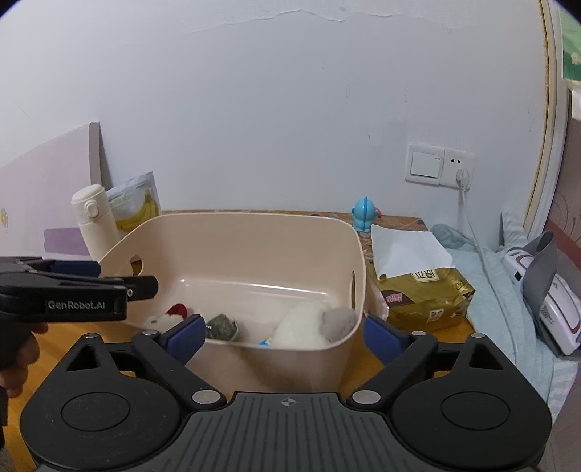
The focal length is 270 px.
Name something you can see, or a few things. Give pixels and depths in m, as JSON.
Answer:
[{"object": "white plush", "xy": [305, 327], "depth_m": 0.218}]

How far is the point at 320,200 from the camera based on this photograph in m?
0.612

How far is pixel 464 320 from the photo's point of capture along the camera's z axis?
324 mm

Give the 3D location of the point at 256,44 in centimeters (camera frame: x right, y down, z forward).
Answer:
(-6.3, -43.4, 43.2)

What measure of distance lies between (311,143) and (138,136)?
43.9cm

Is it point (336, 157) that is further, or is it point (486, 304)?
point (336, 157)

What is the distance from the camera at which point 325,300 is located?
37.2cm

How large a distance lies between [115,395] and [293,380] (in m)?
0.176

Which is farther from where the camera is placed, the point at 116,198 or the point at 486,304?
the point at 116,198

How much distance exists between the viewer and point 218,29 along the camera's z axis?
0.415 metres

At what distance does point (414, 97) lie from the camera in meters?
0.447

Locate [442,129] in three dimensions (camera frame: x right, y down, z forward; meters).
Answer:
(0.336, -0.272, 0.472)

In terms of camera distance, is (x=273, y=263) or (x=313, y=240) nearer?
(x=313, y=240)

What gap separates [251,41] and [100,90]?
0.435 metres

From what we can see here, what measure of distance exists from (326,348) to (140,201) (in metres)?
0.452

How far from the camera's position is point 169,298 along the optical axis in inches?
15.43

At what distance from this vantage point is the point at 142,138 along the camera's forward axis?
576 millimetres

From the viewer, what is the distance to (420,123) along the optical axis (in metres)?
0.477
